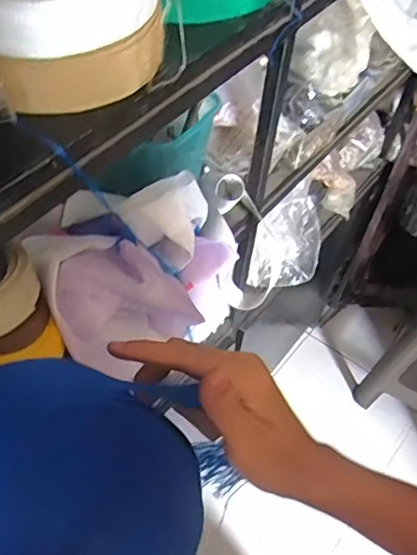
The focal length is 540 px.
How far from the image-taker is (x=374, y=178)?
1.251 meters

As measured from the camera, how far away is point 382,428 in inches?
60.89

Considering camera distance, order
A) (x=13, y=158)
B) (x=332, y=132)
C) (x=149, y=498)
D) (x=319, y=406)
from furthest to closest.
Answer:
1. (x=319, y=406)
2. (x=332, y=132)
3. (x=13, y=158)
4. (x=149, y=498)

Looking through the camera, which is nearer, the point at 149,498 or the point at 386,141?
the point at 149,498

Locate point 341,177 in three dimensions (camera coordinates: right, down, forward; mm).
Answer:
(251, -187, 1080)

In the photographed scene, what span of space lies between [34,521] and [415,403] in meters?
1.405

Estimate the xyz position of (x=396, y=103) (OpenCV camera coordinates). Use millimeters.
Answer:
(384, -353, 1189)

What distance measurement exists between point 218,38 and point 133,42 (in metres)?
0.109

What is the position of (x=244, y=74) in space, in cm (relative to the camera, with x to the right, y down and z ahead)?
(4.3, -25.0, 70.7)

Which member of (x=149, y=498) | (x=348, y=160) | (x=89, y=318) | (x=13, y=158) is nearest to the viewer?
(x=149, y=498)

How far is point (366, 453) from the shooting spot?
1.563m

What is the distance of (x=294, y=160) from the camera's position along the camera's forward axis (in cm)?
79.7

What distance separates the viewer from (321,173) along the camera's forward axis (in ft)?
3.426

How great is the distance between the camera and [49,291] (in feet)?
1.670

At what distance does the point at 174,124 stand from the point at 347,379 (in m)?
1.147

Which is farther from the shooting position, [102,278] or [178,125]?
[178,125]

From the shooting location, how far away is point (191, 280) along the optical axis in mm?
658

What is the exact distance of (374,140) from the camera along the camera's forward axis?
44.55 inches

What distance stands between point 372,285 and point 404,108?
0.827 meters

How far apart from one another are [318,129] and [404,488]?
555mm

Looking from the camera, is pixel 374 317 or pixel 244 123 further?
pixel 374 317

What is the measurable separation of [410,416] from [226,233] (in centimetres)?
104.2

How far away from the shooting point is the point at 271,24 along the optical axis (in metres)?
0.540
